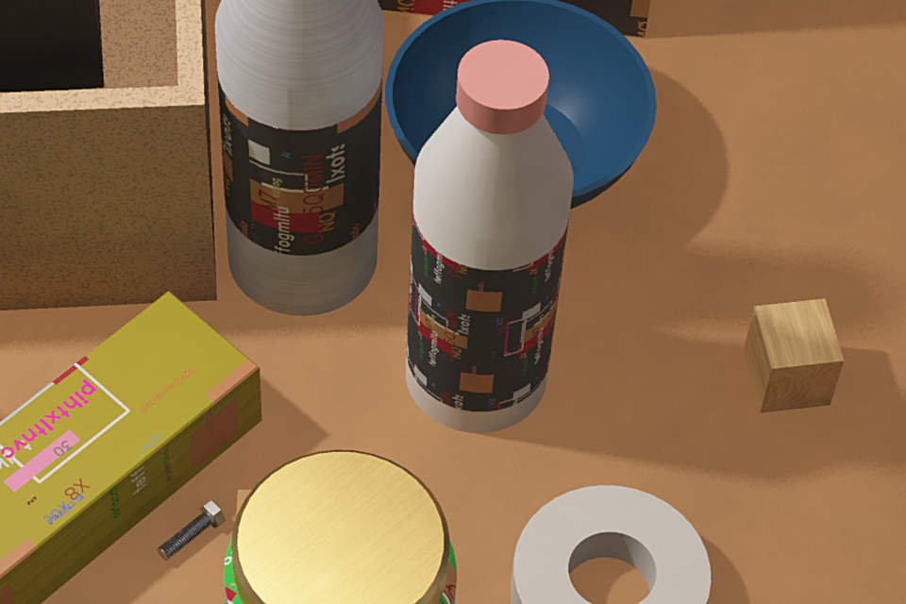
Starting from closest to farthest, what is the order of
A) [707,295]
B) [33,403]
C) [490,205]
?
[490,205], [33,403], [707,295]

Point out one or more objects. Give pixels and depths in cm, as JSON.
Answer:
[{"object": "block", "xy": [793, 355], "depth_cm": 91.1}, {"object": "bottle", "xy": [487, 246], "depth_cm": 82.4}]

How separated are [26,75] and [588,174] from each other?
0.236 metres

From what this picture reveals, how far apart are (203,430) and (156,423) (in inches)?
0.82

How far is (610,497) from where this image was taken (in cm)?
88.5

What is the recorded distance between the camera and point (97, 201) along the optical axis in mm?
894

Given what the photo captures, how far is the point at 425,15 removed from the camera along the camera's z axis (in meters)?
1.045

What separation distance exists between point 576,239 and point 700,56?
4.55 inches

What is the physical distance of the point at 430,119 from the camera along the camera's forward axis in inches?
39.24

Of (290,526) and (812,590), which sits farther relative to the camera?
(812,590)

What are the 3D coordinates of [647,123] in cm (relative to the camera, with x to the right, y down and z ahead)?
(7.8, -7.2, 96.4)

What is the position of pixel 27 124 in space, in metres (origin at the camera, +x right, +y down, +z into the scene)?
(-0.151, -0.063, 0.855)

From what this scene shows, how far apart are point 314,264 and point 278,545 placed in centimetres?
21.6

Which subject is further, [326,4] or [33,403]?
[33,403]

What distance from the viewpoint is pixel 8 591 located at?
844 mm

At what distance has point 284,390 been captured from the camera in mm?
929

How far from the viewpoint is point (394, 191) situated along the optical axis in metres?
0.988

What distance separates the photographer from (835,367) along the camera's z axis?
91.4 centimetres
